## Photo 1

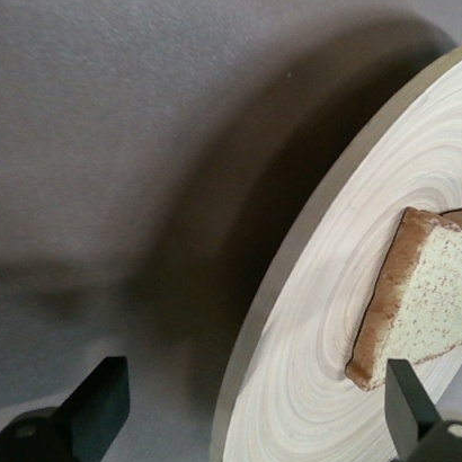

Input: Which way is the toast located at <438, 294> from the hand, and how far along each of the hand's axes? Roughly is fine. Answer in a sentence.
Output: Shift 10 centimeters right, 1 centimeter up and 10 centimeters forward.
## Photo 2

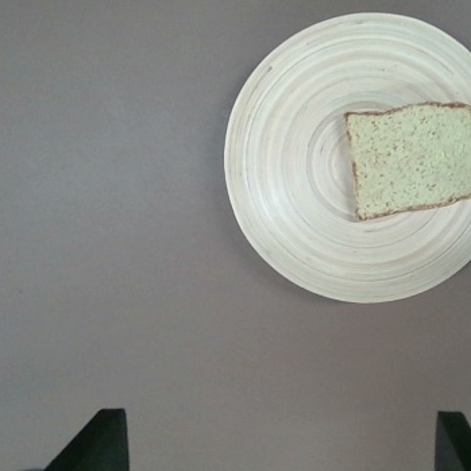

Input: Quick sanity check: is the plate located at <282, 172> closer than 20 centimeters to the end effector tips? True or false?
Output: False
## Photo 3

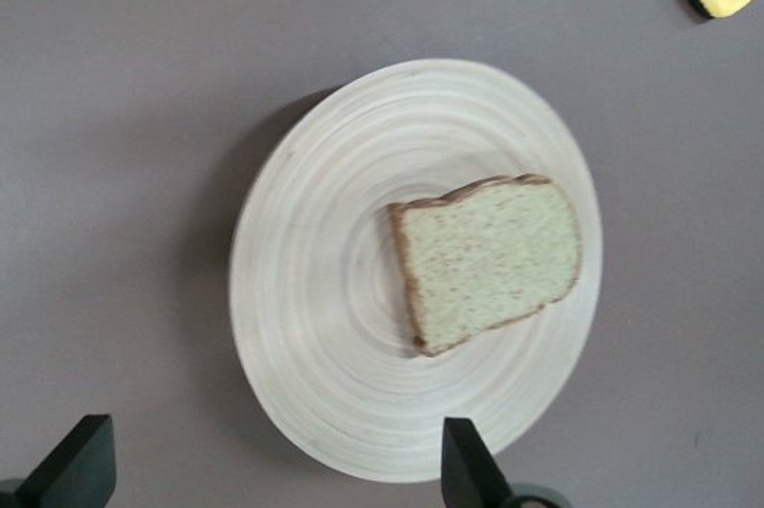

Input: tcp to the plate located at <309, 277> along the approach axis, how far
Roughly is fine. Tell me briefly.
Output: About 22 centimeters along the axis.
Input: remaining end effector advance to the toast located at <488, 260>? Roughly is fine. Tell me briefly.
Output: 25 centimeters along the approach axis.
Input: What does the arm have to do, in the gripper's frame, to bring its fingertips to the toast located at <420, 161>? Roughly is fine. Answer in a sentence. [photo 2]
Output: The fingertips need to go 12 centimeters right, 12 centimeters up and 40 centimeters forward.
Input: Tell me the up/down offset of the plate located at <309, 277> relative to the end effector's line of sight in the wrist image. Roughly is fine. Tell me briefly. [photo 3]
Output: 2 centimeters up in the tool frame.
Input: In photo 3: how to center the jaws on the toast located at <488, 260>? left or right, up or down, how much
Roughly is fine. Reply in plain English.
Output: 14 centimeters right and 2 centimeters up to line up with the toast located at <488, 260>.
